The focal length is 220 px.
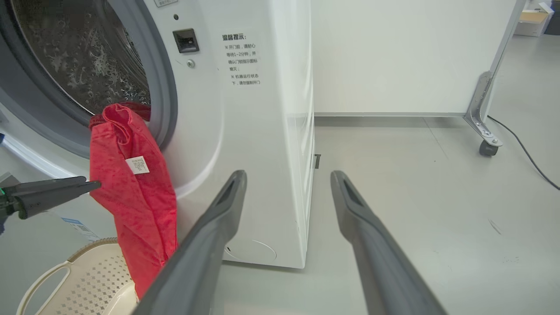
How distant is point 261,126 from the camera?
229 mm

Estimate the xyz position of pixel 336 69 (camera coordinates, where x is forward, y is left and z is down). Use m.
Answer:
(0.713, -0.194, -0.352)

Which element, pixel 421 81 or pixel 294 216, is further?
pixel 421 81

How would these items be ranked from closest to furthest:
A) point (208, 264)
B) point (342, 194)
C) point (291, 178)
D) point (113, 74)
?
point (208, 264) < point (342, 194) < point (291, 178) < point (113, 74)

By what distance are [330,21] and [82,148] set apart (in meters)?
0.695

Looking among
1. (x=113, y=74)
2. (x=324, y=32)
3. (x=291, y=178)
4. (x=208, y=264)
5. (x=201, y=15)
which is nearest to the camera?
(x=208, y=264)

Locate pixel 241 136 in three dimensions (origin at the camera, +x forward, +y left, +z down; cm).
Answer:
(24.1, 4.3, -4.3)

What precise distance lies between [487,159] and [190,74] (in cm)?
84.1

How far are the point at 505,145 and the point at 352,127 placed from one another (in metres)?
0.499

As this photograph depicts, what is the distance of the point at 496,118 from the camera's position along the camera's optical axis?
79.2 centimetres

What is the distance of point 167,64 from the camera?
0.713 feet

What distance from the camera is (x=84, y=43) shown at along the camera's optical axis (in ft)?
1.588

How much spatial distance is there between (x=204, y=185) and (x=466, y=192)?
655 millimetres

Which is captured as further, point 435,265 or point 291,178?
point 435,265

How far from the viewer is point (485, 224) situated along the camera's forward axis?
47.2cm

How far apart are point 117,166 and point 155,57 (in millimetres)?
158

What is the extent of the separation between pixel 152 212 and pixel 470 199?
71.7cm

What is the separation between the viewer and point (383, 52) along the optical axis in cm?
65.5

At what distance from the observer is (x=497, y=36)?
576mm

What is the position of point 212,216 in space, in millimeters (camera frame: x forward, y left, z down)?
(79, 25, 16)

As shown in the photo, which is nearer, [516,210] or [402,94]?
[516,210]

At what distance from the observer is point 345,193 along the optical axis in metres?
0.095

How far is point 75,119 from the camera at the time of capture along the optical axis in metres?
0.358
